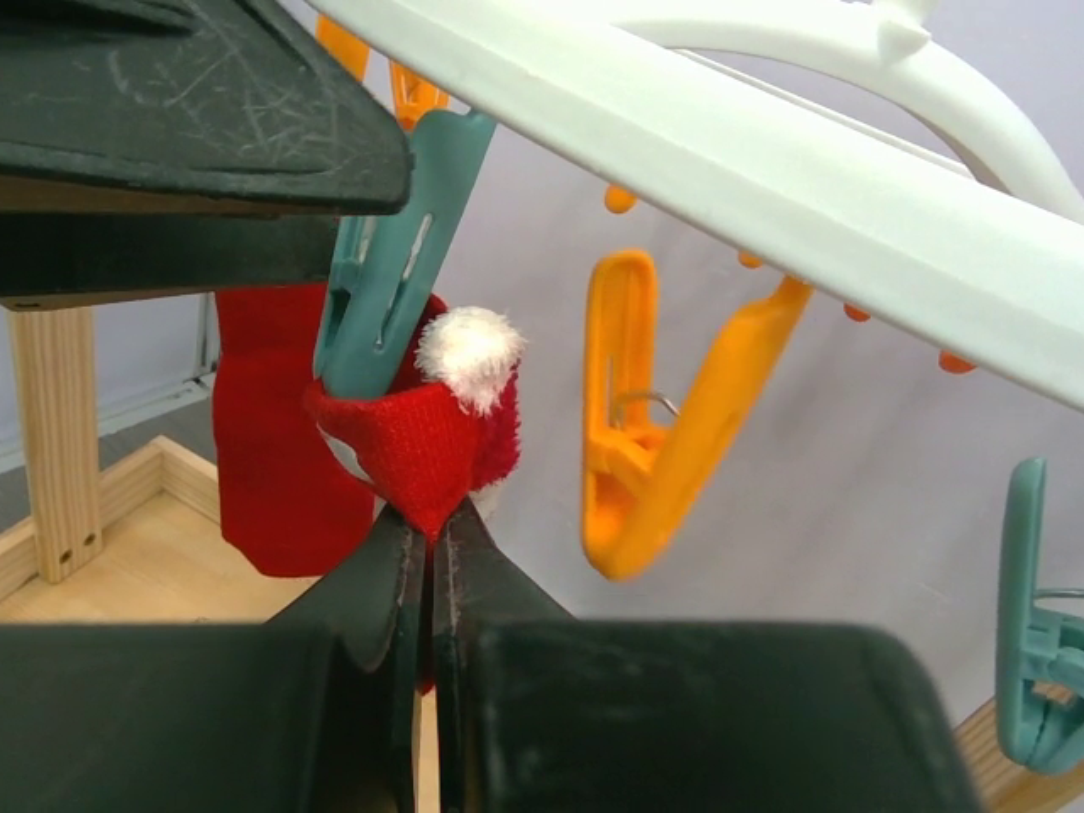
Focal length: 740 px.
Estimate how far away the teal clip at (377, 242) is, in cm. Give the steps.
Actual span ≈ 2.0 cm
Edge pixels: (341, 228), (439, 267)
Span in pixels = √((439 - 341)² + (267 - 228)²) = 105 px
Depth = focal length × actual span / span in pixels = 740 × 2.0 / 105 = 14.1 cm
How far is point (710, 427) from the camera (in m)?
0.122
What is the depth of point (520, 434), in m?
0.629
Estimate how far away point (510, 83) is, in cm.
10.8
